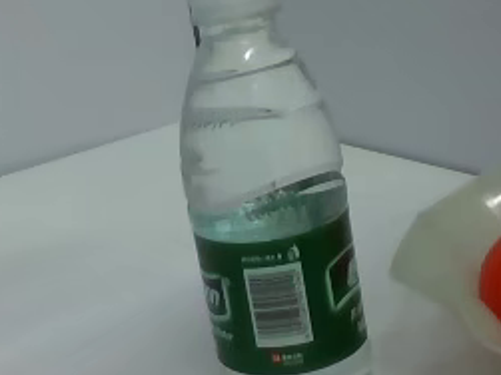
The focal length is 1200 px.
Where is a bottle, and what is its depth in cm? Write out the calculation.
Pixel: (262, 162)
Edges: (191, 211), (344, 185)
Size in the image = √((344 - 191)² + (211 - 185)²) = 155 px
Real size ≈ 5.7 cm
Depth = focal length · real size / size in the image = 1200 · 5.7 / 155 = 44.1 cm
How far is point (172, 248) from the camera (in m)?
0.695
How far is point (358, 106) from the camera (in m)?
0.804
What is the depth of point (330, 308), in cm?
44.2
